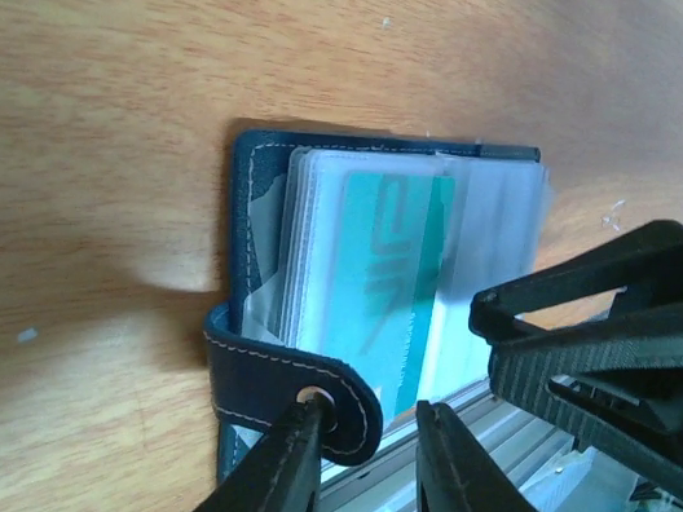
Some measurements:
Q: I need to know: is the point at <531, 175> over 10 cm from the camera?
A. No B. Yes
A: B
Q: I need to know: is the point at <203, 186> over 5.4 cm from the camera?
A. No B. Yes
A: B
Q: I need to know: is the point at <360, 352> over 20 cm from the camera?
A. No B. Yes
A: A
